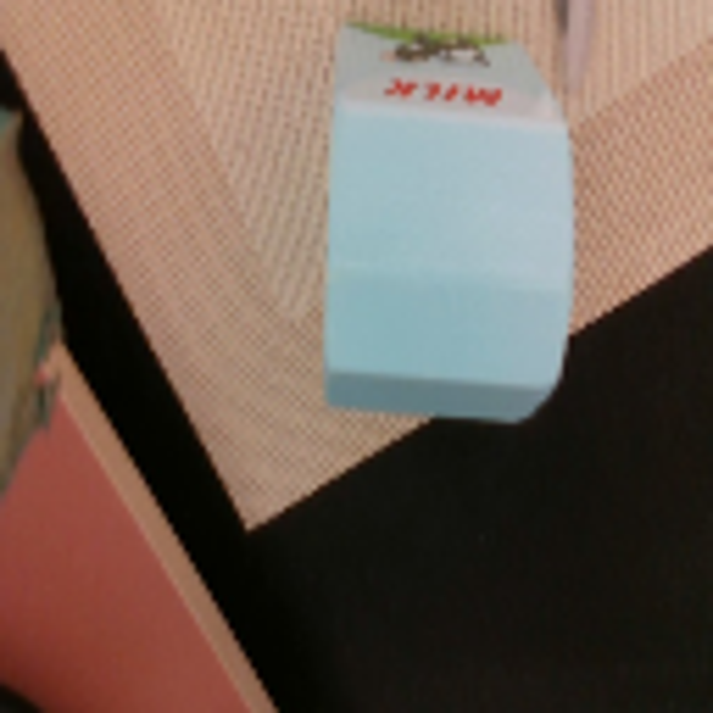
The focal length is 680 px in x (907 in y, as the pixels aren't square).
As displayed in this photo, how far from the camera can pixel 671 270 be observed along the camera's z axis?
0.625 feet

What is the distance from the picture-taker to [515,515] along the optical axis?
21.9cm

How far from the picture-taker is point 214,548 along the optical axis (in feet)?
0.74

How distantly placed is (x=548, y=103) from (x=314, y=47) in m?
0.06

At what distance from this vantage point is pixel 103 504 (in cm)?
18.5

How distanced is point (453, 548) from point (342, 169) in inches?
4.79

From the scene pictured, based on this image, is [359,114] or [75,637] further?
[75,637]

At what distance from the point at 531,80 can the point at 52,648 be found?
0.578 ft

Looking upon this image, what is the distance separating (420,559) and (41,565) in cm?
11.5

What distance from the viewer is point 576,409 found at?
207 mm

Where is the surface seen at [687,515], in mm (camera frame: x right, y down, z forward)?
(106, 36, 218)

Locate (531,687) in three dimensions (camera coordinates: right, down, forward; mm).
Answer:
(62, 86, 242)

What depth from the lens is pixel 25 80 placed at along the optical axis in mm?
178

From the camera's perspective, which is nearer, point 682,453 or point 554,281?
point 554,281

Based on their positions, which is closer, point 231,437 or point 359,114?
point 359,114

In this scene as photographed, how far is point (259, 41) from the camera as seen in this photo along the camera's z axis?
0.17 m

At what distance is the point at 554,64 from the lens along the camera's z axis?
0.572 feet

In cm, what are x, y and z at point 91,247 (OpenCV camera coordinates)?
(-7.4, -2.5, 19.3)

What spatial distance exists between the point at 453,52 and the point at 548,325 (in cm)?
5.6

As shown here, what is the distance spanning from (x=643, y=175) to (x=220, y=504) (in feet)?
0.48

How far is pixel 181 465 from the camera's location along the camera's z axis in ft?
0.71
